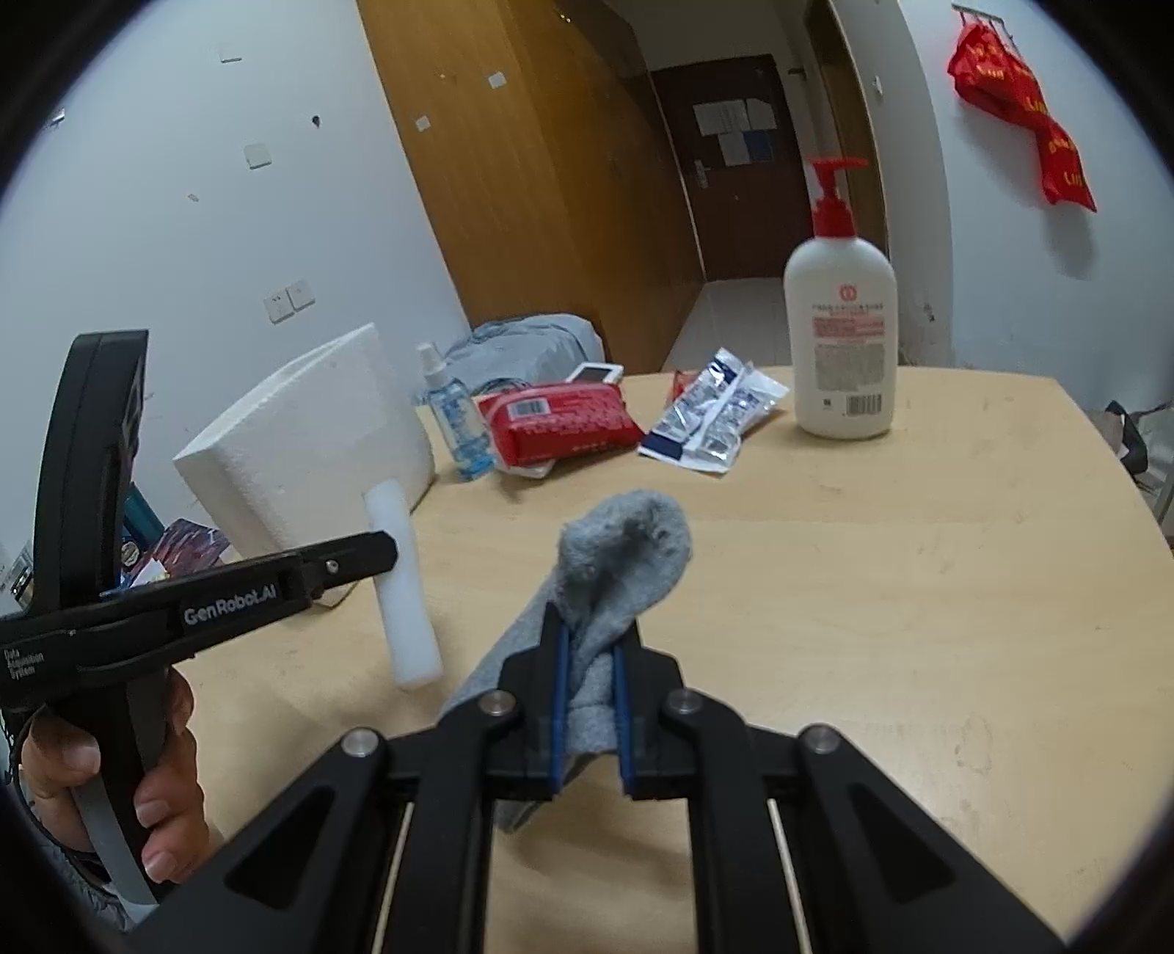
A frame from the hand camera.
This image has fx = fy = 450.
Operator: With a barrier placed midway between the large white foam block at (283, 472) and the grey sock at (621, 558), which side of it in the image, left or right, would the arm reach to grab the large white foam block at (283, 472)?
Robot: left
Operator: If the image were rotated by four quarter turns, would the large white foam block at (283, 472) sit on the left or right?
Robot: left
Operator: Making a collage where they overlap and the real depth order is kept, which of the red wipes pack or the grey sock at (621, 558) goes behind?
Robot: the red wipes pack
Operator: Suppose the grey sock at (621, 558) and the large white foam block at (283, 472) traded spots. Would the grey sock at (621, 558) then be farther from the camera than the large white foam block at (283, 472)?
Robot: yes
